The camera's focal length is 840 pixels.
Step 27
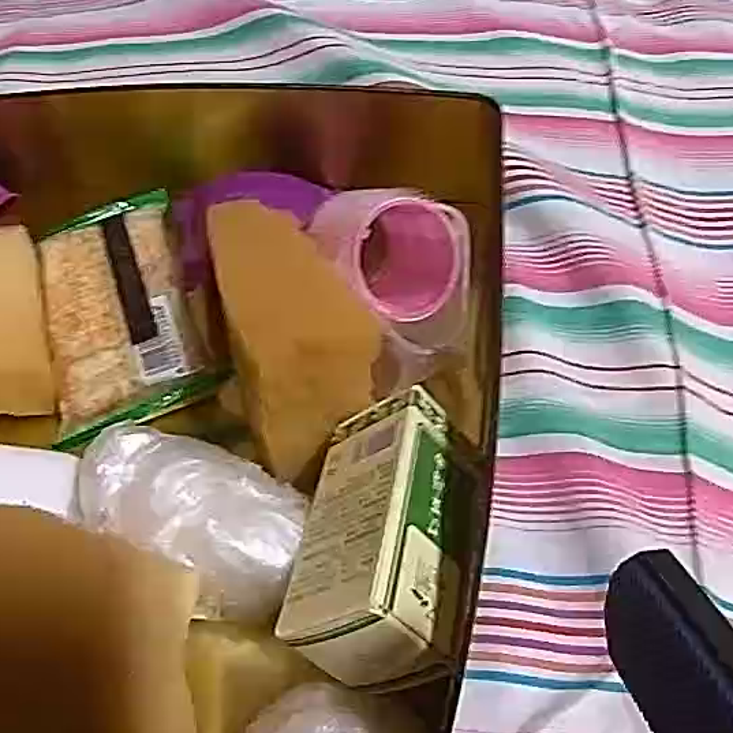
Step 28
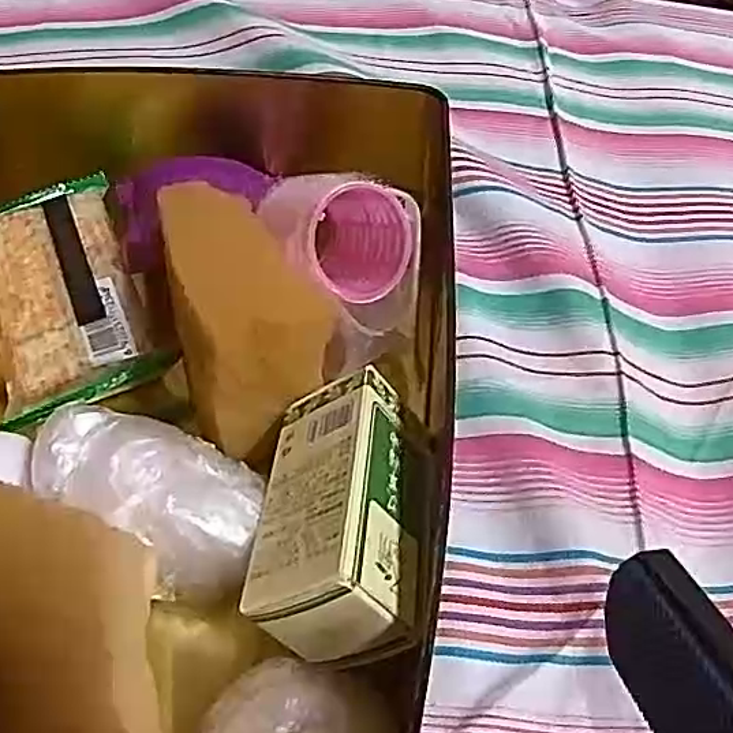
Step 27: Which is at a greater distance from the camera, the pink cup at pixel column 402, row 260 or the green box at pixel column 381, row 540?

The pink cup.

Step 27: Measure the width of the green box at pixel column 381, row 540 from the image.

Around 1.4 inches.

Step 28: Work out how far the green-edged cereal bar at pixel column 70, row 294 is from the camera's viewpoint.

Around 10.7 inches.

